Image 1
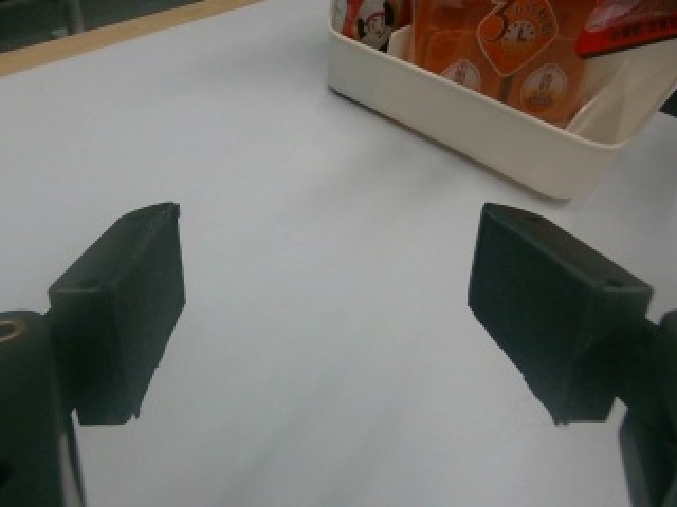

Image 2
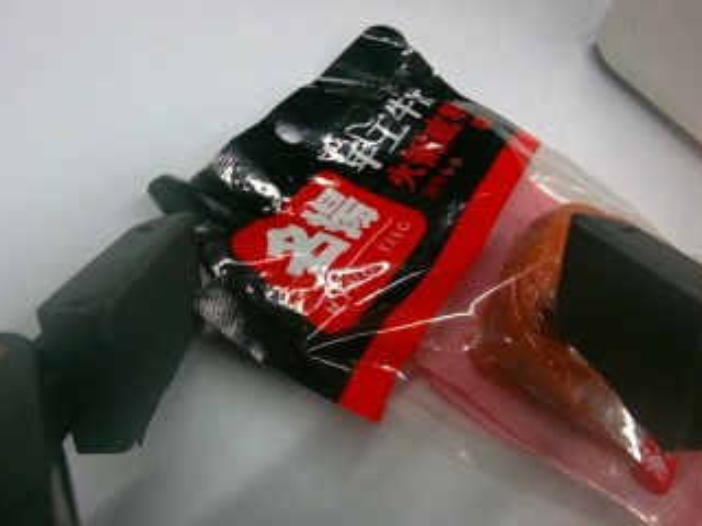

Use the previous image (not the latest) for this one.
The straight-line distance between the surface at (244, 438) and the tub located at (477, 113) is 248mm.
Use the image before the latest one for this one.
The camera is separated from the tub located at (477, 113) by 311mm.
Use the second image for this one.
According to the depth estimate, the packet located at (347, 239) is 111mm from the camera.
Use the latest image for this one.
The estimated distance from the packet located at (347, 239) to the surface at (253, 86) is 63mm.
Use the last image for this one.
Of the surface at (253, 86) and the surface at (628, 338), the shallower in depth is the surface at (628, 338).
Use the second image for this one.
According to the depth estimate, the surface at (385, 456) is 99mm from the camera.
